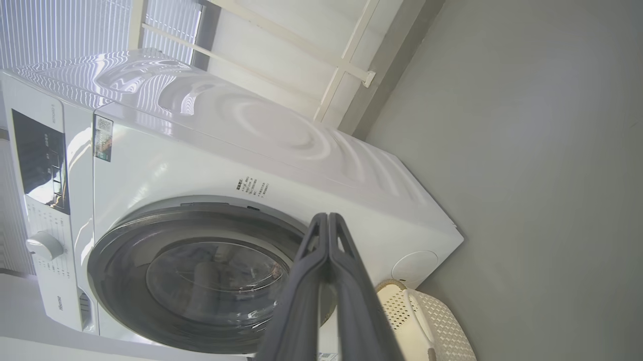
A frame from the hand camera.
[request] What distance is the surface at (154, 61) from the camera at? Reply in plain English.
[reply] Roughly 20.0 inches.
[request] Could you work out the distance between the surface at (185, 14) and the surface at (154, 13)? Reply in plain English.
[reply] Roughly 3.9 inches in a straight line.
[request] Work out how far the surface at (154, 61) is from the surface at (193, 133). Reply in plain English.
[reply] About 11.2 inches.
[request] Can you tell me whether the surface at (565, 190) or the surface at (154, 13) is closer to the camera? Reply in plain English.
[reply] The surface at (565, 190) is nearer the lens.
